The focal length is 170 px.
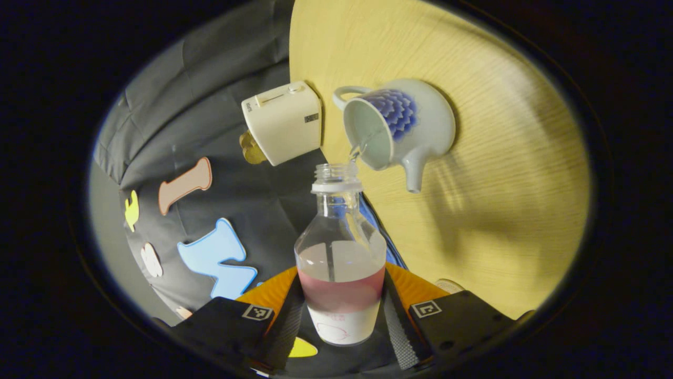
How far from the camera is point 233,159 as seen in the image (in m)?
0.512

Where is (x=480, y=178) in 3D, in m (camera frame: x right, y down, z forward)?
(0.122, -0.014, 0.103)

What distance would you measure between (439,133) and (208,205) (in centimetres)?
64.4

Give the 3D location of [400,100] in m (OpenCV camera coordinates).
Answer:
(0.041, -0.066, 0.086)

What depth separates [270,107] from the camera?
0.276 meters

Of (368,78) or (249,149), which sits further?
(249,149)

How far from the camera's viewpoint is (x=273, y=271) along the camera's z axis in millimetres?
450

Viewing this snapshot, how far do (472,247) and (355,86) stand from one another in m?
0.244

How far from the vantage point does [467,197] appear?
5.00 inches

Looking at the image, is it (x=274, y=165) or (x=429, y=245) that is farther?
(x=274, y=165)

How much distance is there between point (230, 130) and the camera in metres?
0.533

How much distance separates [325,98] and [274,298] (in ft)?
1.170

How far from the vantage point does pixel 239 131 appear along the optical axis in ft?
1.763

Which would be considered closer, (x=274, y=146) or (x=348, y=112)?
(x=348, y=112)

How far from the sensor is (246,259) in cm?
44.3

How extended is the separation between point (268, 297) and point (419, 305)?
0.300 feet

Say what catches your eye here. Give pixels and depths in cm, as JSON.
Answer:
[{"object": "open teapot", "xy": [400, 129], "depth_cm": 8.8}, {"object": "bottle", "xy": [340, 273], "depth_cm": 8.8}]

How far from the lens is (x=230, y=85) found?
0.421 meters
